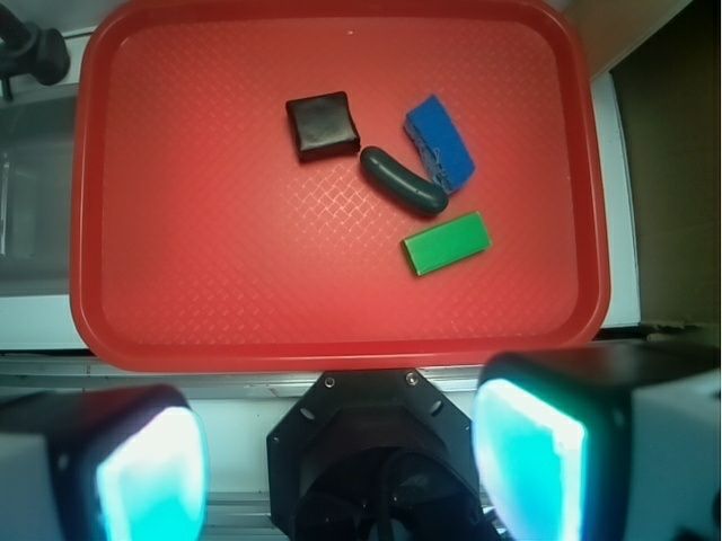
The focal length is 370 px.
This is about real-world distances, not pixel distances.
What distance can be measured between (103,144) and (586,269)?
407mm

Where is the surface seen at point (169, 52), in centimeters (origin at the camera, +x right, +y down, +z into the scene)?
(-14.6, -18.9, 30.0)

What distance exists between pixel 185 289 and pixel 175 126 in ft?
0.44

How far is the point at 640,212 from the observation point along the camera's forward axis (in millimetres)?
299

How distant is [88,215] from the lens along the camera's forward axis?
28.5 cm

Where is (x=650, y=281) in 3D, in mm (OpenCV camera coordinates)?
(258, 4, 294)

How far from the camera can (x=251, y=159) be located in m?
0.30

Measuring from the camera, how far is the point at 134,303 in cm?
28.9

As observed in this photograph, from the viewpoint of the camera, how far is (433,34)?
0.999 feet

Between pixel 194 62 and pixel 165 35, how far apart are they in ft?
0.13

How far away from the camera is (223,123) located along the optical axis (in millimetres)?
297

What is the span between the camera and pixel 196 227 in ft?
0.96

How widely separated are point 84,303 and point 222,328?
108 mm

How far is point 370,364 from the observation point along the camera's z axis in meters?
0.28

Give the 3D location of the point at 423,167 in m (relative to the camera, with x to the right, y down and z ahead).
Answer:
(0.065, -0.088, 0.299)

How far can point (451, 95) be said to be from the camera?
303mm

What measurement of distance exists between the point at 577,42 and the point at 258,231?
0.31m

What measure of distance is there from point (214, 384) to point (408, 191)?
8.32 inches
